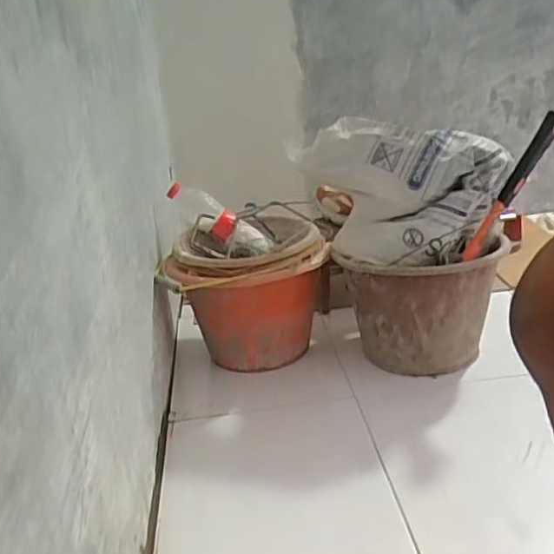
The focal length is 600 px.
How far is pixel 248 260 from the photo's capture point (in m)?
0.993

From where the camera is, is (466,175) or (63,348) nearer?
(63,348)

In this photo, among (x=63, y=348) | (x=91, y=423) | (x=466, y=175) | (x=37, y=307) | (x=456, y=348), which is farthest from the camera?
(x=456, y=348)

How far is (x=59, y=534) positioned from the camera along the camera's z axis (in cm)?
42.6

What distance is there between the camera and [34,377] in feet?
1.360

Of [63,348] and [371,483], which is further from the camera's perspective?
[371,483]

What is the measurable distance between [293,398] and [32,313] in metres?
0.630

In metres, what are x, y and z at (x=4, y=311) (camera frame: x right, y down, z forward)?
(-0.170, 0.021, 0.376)

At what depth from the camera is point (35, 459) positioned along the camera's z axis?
0.397 meters

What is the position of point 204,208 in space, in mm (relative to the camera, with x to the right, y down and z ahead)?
(-142, -134, 1178)

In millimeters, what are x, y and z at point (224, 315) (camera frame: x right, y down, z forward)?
(-89, 66, 1020)

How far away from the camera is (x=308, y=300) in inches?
41.39

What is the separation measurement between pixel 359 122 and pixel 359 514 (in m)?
0.622

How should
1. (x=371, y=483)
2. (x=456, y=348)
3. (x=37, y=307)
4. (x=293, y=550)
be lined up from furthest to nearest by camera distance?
(x=456, y=348) → (x=371, y=483) → (x=293, y=550) → (x=37, y=307)

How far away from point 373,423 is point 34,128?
2.187ft

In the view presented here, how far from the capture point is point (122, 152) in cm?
87.0

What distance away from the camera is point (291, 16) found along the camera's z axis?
63.38 inches

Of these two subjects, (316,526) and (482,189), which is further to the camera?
(482,189)

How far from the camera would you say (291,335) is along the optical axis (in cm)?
108.1

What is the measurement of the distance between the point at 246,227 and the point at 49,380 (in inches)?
29.71

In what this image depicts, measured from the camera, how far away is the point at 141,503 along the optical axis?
2.304 feet

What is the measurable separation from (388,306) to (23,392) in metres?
0.665

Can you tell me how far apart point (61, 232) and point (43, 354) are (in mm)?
127
